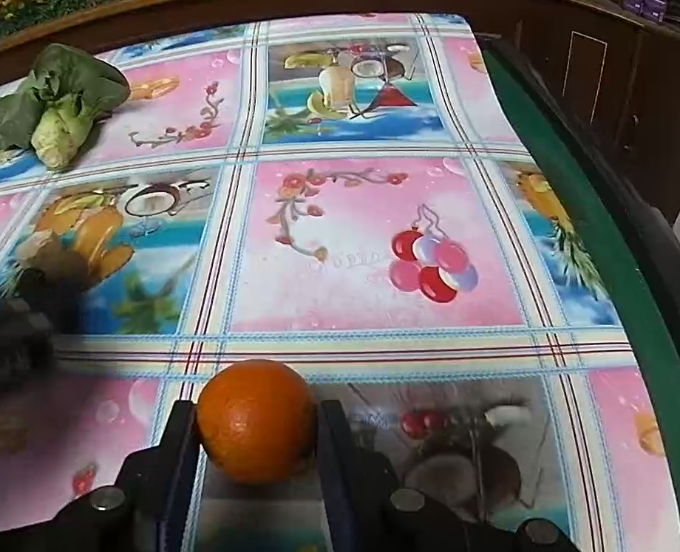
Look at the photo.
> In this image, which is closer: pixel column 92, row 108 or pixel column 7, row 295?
Pixel column 7, row 295.
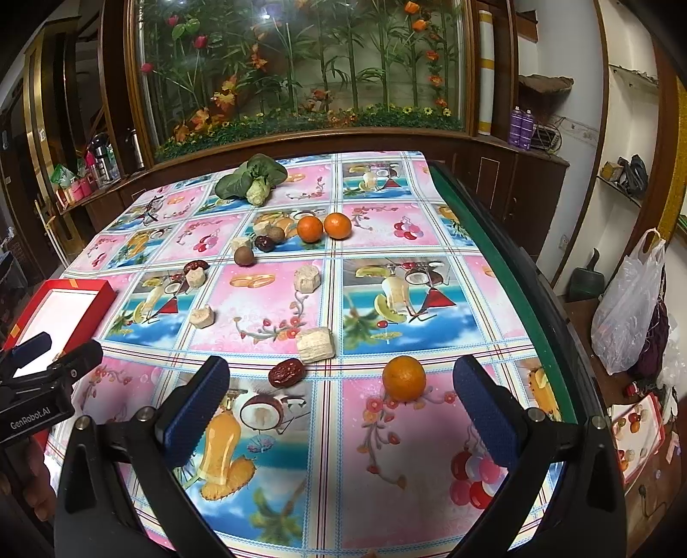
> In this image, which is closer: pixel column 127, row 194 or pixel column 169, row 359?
Pixel column 169, row 359.
